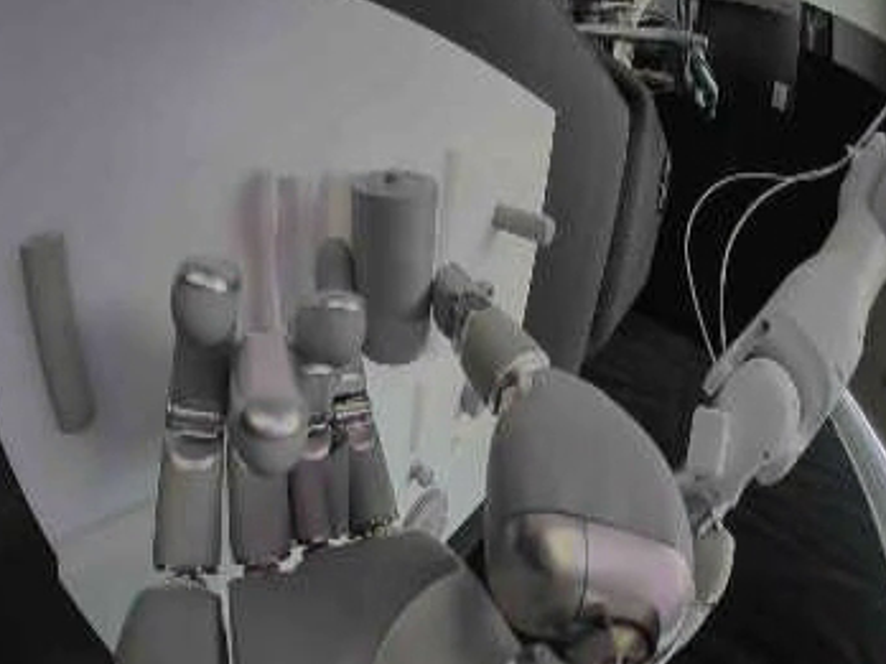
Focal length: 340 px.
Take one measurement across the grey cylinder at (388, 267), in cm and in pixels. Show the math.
Real size: about 3.0 cm
Edge pixels: (355, 267), (431, 267)
Size in pixels = 431 - 355 = 76 px
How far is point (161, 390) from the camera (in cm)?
11.2
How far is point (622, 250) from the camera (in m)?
0.830
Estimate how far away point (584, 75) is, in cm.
30.9
